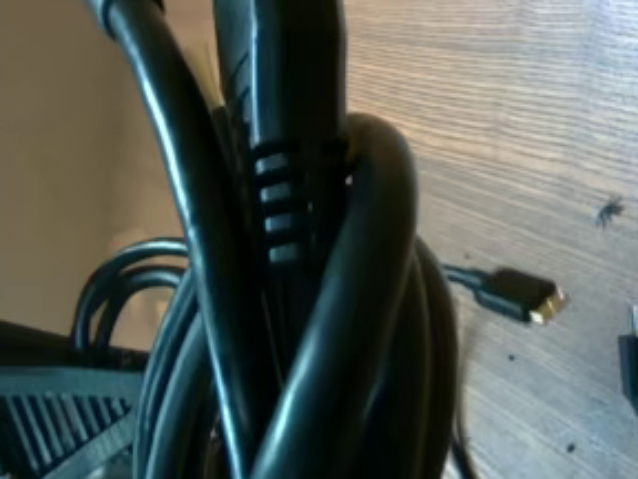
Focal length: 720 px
In three-dimensional space, how far apart are the spot at pixel 570,391 and the spot at pixel 76,347? 0.185 m
how far the spot at pixel 475,103 from the spot at pixel 583,437 0.147 m
What's the depth to the spot at pixel 444,167? 0.339 m
how far away is the spot at pixel 570,391 from the camera in this shot 0.278 m
From where this photo was taken, how far away is the spot at pixel 475,103? 0.322 m
Distance of the spot at pixel 583,437 from the lens? 0.274 m
Estimate the distance from the camera to the spot at pixel 497,242. 0.311 m
How far is the spot at pixel 76,347 from me, looking through this camera? 0.238 m
